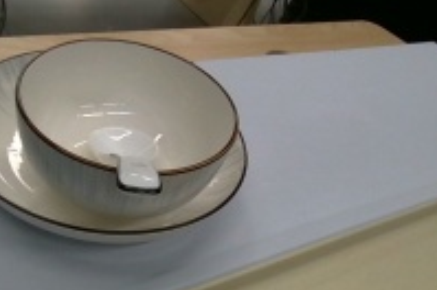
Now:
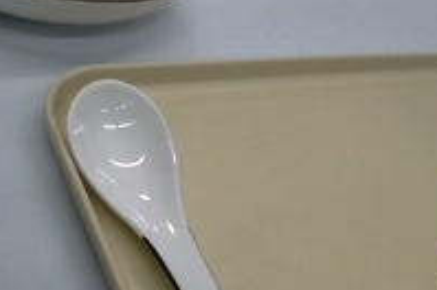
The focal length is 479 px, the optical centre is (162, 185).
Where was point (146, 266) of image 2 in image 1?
out of view
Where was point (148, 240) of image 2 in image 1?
out of view
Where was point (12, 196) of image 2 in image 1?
out of view
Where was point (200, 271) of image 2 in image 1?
out of view
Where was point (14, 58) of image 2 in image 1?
[100, 281]
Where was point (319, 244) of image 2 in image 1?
out of view
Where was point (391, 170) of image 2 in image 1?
out of view
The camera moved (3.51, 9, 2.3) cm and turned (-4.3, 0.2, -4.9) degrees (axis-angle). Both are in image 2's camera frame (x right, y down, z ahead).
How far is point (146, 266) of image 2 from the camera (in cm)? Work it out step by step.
Same point in image 1: out of view, so can't triangulate
Estimated depth ~ 17.1 cm
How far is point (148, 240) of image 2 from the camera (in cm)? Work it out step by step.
Same point in image 1: out of view, so can't triangulate
Estimated depth ~ 16.8 cm
